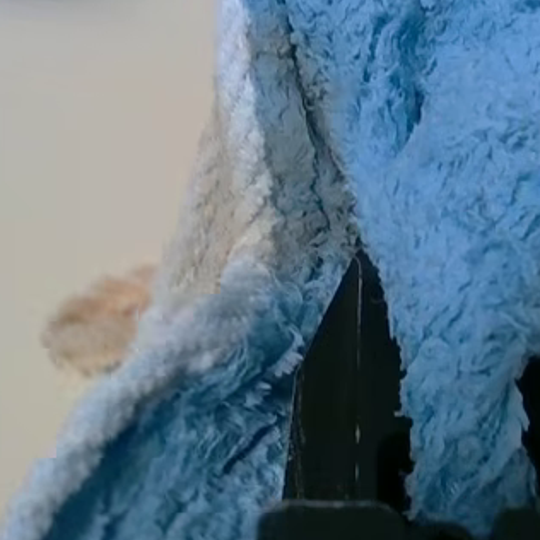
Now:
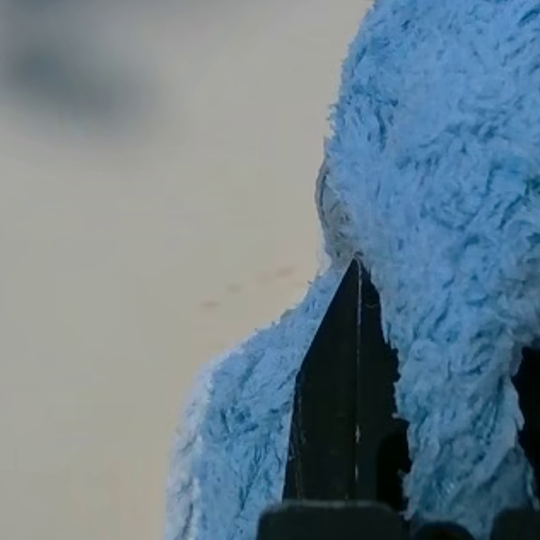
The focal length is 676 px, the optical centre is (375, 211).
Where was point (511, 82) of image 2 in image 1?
moved
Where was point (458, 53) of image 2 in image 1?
moved
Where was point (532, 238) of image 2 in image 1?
moved
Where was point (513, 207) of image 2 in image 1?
moved
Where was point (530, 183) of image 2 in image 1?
moved
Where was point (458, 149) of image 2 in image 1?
moved
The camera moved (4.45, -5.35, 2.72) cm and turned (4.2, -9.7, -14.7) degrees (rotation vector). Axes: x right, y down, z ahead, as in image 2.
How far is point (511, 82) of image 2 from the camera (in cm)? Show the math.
Same point in image 1: it moved, so can't triangulate
Depth by eye ≈ 8.5 cm
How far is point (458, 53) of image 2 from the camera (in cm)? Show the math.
Same point in image 1: it moved, so can't triangulate
Depth by eye ≈ 9.0 cm
